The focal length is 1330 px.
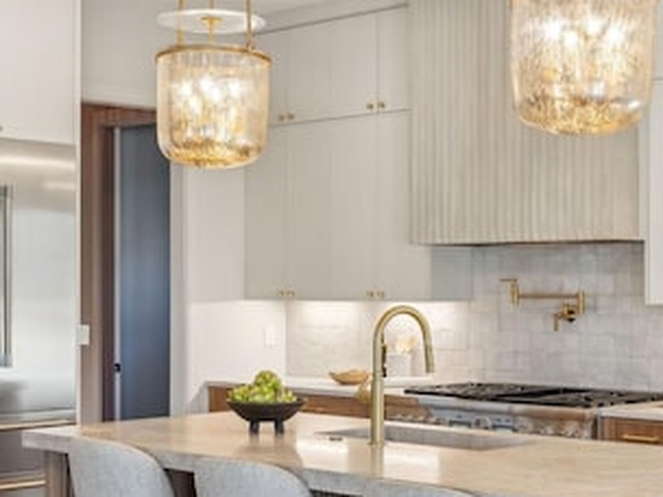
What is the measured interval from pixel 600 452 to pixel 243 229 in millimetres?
3907

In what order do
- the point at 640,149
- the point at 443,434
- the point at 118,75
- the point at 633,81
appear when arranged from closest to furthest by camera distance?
1. the point at 633,81
2. the point at 443,434
3. the point at 640,149
4. the point at 118,75

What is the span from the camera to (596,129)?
349 centimetres

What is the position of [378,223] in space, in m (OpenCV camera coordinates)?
(0.24, -0.13, 6.82)

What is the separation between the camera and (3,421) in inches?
229

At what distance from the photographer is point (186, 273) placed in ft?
23.6

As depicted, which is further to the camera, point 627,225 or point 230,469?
point 627,225

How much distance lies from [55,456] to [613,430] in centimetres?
228

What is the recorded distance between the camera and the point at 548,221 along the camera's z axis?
6.01m

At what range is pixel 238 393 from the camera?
4.40 meters

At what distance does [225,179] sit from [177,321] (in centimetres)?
84

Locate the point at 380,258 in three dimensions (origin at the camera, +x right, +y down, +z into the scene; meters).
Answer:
(0.25, 0.05, 6.81)

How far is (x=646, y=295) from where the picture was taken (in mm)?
5687

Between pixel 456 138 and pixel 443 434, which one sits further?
pixel 456 138

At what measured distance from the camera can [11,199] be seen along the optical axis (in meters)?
5.88

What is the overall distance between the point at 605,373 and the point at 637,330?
274 mm

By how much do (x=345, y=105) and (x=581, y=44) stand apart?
3.68 metres

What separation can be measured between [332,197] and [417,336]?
2.85ft

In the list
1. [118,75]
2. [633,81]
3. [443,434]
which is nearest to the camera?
[633,81]

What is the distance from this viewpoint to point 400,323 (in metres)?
7.16

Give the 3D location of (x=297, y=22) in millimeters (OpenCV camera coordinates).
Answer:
(-181, -1214, 7256)

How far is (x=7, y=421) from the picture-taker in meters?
5.83

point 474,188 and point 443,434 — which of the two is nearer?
point 443,434
